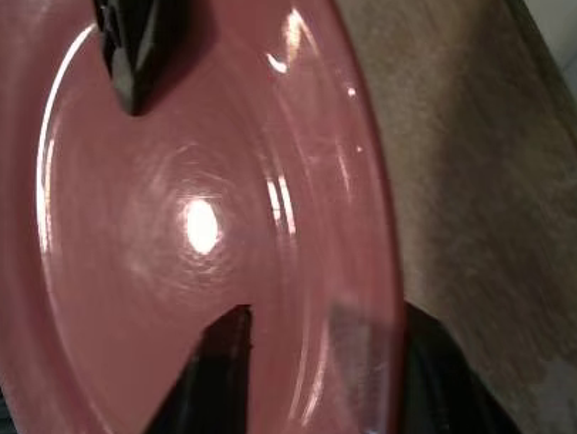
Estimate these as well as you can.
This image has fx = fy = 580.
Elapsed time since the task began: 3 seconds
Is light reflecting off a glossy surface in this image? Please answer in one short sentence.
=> Yes, bright reflections are visible on a glossy surface.
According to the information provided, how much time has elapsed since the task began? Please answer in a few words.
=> 3 seconds
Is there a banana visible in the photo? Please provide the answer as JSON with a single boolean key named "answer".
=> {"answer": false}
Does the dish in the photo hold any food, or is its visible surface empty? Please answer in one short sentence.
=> The visible surface of the dish is empty of food.
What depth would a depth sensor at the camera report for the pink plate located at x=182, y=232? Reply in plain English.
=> Looks like 15.1 cm.
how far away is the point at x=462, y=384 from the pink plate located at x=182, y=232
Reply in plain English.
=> Looks like 9.0 cm.
